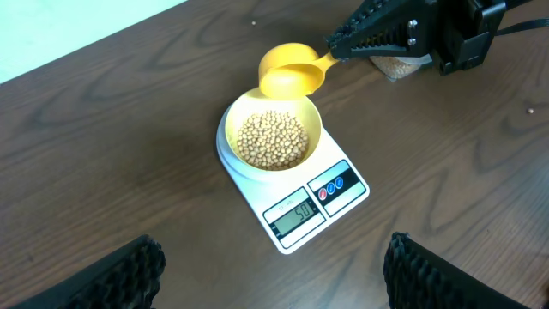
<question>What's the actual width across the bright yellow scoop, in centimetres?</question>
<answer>6.2 centimeters</answer>
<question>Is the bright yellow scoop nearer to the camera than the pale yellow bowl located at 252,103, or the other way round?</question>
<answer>The bright yellow scoop</answer>
